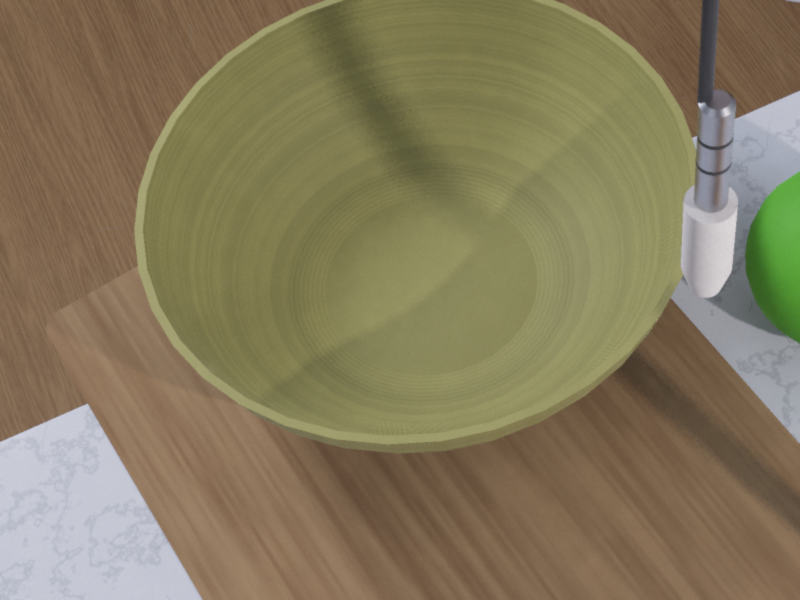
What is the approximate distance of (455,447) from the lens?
51.7 cm

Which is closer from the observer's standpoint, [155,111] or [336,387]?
[336,387]

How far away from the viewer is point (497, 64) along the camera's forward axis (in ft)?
2.033

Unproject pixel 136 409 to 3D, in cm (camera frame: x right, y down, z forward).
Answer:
(-9.7, 4.0, 59.7)

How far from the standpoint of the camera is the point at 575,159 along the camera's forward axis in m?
0.610

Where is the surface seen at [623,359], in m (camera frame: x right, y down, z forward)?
(0.072, 0.019, 0.518)

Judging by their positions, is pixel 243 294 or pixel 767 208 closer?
pixel 767 208

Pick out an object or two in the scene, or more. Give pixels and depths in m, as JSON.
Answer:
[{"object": "bowl", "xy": [416, 218], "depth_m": 0.623}]

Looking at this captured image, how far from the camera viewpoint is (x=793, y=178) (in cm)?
55.1

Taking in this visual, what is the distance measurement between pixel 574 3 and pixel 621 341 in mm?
1001

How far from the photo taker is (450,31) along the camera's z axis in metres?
0.618

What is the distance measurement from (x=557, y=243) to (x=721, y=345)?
0.237 feet

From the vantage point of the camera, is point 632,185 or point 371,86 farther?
point 371,86

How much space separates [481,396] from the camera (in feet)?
1.882

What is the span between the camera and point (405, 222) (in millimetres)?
623

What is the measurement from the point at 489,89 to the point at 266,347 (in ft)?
0.441

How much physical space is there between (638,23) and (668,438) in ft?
3.184

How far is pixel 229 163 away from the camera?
61.0 cm
